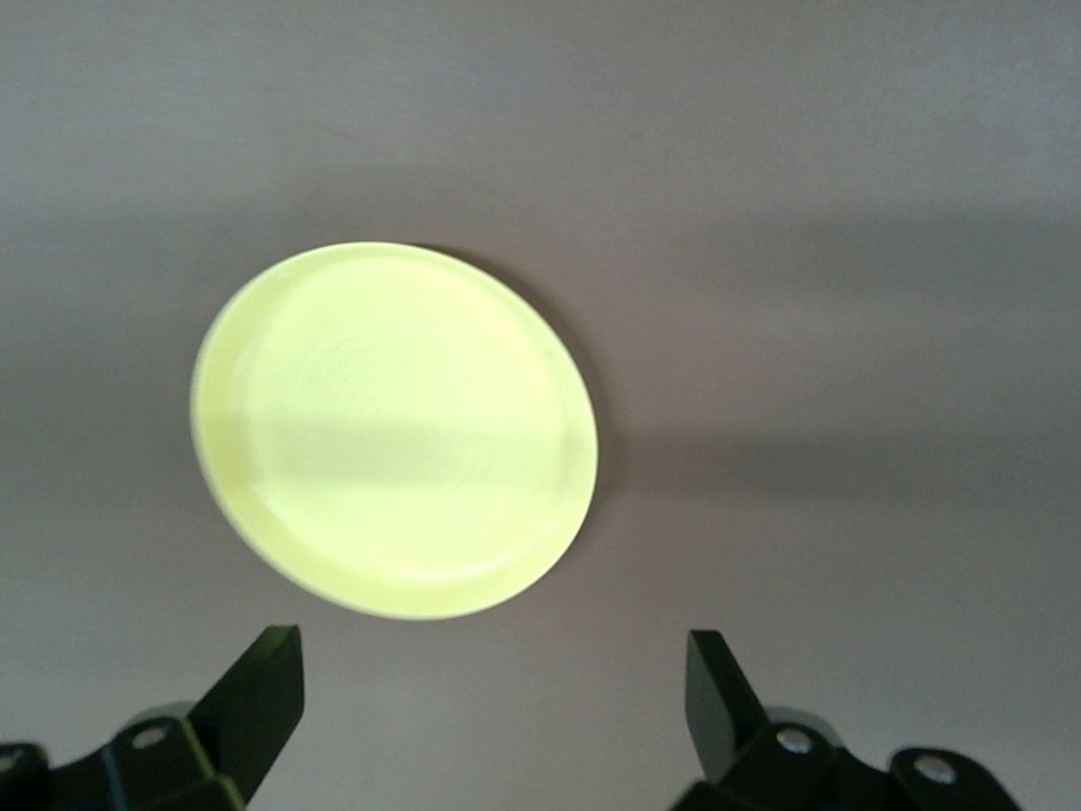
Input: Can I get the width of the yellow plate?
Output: Around 18.4 cm.
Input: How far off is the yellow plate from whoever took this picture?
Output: Around 30.5 cm.
